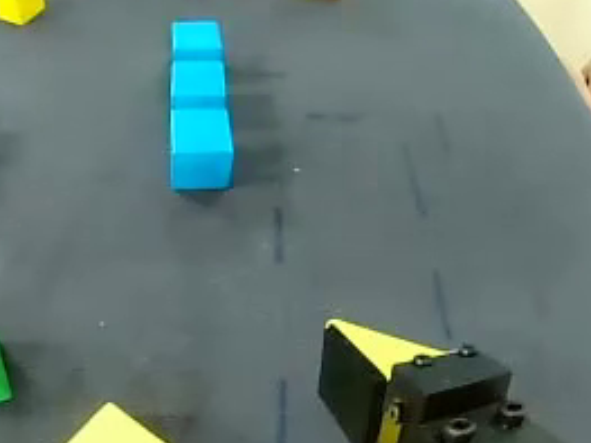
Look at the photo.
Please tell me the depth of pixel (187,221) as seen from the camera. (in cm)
About 23 cm.

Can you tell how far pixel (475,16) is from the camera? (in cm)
Approximately 41 cm.

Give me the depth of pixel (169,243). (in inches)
9 in from the camera.

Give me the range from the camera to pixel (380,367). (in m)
The camera is 0.09 m from pixel (380,367).

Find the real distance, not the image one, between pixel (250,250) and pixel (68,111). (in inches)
I'd say 6 in.

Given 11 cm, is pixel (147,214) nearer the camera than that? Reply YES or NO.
NO

